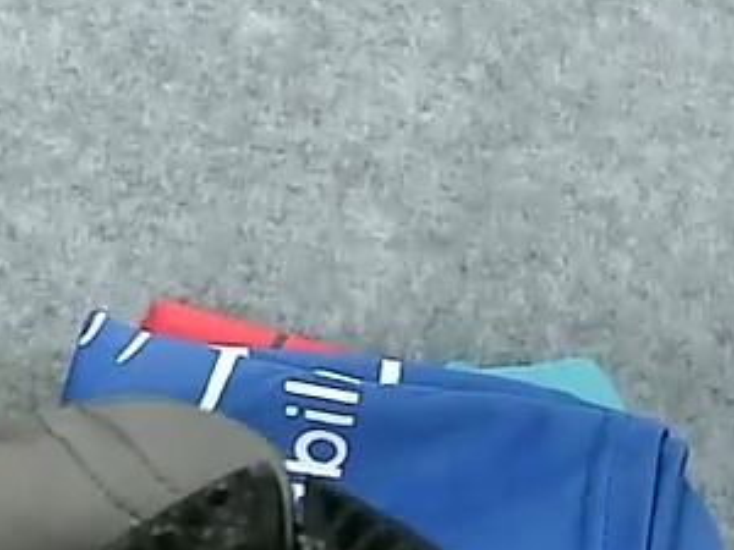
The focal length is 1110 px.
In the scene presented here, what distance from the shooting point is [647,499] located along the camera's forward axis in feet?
0.854

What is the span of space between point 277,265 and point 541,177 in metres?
0.092

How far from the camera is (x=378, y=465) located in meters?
0.283

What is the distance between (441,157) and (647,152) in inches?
2.81

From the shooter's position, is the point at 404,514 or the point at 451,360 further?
the point at 451,360

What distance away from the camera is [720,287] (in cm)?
36.7

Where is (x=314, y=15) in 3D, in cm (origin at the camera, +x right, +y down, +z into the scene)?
(-1.7, -8.2, 36.0)

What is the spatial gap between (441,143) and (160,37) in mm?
93

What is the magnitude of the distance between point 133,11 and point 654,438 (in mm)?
203

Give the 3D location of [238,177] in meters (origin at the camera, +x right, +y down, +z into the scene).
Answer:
(-0.039, -0.030, 0.343)

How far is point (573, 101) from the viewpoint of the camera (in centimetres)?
37.1

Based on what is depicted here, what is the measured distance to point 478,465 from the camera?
0.914 ft

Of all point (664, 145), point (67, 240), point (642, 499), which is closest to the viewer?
point (642, 499)

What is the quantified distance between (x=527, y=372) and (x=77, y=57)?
16.6cm

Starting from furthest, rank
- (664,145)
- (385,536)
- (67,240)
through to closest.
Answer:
1. (664,145)
2. (67,240)
3. (385,536)

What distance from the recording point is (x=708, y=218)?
0.372 m

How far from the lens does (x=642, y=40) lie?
0.382 meters

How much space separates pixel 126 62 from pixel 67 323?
83mm

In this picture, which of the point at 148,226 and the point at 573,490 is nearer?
the point at 573,490

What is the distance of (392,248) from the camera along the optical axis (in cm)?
34.6

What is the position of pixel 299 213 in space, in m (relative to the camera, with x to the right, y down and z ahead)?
(-0.021, -0.019, 0.344)

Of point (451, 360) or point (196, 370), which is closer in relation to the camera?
point (196, 370)

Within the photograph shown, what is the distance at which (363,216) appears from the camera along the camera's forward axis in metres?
0.347
